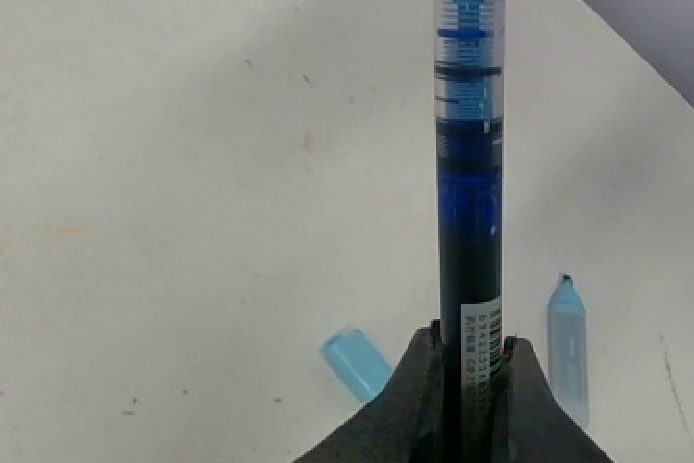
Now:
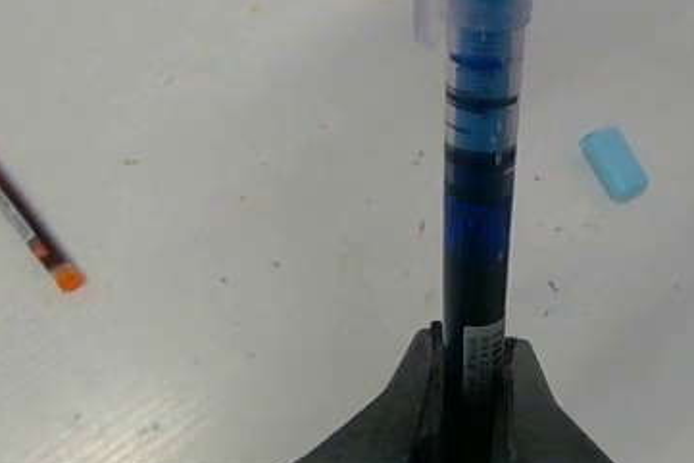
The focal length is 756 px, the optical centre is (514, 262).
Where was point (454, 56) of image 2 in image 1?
moved
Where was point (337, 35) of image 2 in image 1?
[12, 280]
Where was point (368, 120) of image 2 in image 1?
[61, 375]
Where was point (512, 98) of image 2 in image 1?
moved
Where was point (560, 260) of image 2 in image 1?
out of view
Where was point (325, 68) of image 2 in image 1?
out of view
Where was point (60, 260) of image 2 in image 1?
out of view
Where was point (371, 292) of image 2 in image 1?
out of view
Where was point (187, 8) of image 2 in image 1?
out of view
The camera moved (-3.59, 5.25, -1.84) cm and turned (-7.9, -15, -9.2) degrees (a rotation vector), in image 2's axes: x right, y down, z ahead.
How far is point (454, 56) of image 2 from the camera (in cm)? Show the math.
Match in image 1: it moved, so can't triangulate
Depth by eye ≈ 10.3 cm
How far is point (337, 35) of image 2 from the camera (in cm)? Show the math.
Match in image 1: (12, 280)
Lens distortion: too large to triangulate
Depth by eye ≈ 42.0 cm
